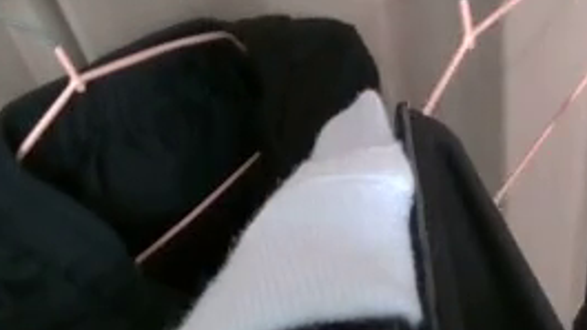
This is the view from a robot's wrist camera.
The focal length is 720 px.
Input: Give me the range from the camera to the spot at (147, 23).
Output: Around 667 mm
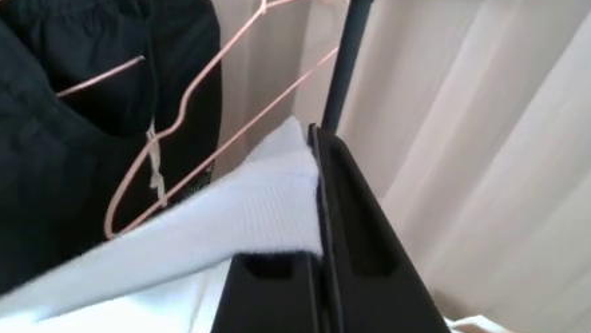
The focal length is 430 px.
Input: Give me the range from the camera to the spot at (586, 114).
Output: Around 760 mm
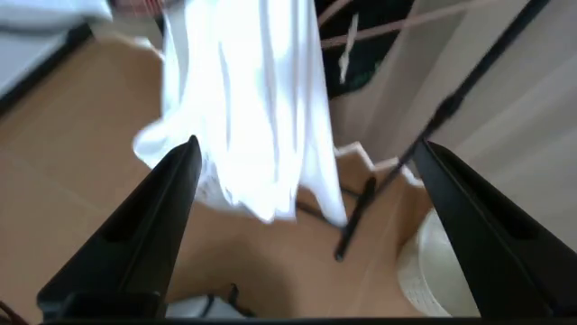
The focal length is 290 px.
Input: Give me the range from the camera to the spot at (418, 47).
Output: Around 778 mm
